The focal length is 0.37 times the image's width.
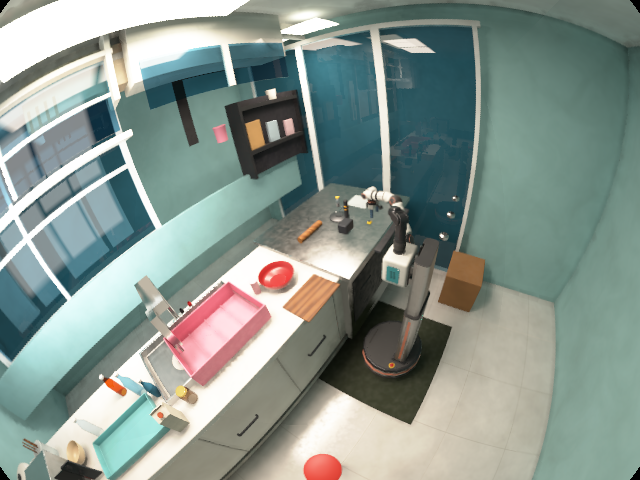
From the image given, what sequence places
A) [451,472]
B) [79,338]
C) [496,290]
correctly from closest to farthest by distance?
[451,472]
[79,338]
[496,290]

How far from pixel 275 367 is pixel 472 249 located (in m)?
2.296

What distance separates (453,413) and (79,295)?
3.096 metres

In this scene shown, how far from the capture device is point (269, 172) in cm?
249.0

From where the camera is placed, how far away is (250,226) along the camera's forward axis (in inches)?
152.91

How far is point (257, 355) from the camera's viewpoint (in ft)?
3.836

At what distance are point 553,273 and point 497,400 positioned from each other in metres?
1.502

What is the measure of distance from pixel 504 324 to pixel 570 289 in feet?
2.993

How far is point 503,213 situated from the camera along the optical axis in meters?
1.823

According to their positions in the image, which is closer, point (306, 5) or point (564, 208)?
point (306, 5)

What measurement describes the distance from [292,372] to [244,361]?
1.559 feet

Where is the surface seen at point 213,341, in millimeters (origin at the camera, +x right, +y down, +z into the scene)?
(-647, 617, 1246)

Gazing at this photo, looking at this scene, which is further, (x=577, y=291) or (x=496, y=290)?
(x=496, y=290)

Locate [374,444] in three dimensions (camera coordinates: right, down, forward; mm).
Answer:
(415, 1555, 1290)

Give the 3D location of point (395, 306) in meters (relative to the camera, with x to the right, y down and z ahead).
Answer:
(0.799, 0.703, 2.348)

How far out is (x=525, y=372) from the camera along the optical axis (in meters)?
1.355

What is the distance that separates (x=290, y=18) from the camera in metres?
1.498

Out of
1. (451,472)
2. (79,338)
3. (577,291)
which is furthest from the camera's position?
(577,291)

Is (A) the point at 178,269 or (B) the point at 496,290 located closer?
(A) the point at 178,269

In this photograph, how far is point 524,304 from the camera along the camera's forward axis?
1922 mm

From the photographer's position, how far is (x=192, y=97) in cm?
238.5

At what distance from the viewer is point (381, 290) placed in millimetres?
2435

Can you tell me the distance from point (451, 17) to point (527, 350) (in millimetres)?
3101
